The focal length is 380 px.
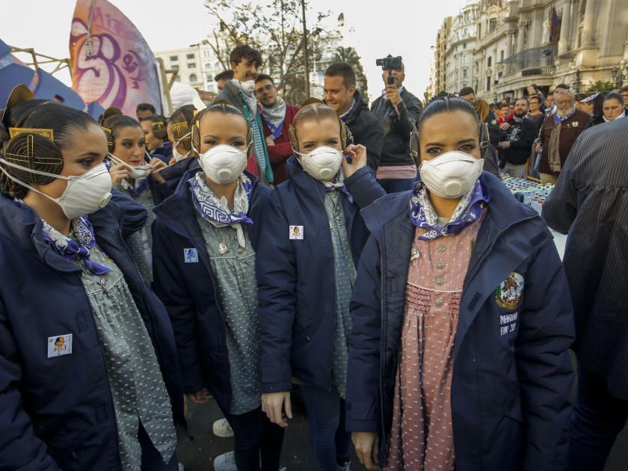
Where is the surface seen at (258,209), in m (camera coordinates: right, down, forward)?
(-0.32, -0.15, 2.20)

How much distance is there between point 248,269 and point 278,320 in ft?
1.11

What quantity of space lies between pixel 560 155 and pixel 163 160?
6.80m

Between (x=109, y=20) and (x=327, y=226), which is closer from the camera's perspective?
(x=327, y=226)

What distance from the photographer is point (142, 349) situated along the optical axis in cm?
173

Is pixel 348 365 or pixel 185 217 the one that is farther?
pixel 185 217

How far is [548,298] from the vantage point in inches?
56.0

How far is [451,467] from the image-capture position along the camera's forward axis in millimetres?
1547

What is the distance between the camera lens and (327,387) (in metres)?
2.07

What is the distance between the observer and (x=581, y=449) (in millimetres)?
2096

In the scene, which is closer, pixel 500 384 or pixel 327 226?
pixel 500 384

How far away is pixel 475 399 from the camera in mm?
1440

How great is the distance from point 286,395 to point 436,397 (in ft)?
2.66

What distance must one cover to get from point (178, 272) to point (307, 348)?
80cm

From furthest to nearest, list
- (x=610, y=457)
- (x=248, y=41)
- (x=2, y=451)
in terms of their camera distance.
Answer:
(x=248, y=41) > (x=610, y=457) > (x=2, y=451)

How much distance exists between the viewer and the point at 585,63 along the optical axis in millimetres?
37250

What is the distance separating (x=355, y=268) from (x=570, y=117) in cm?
701

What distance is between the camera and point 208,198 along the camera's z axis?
2.07 metres

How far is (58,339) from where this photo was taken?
136 centimetres

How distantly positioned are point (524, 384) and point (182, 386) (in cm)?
160

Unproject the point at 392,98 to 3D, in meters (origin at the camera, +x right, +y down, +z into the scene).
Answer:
(0.83, -1.46, 4.08)

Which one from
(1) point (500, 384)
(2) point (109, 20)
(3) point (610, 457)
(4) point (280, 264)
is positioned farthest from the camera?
(2) point (109, 20)

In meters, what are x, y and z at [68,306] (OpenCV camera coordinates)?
(-0.90, 0.26, 1.40)
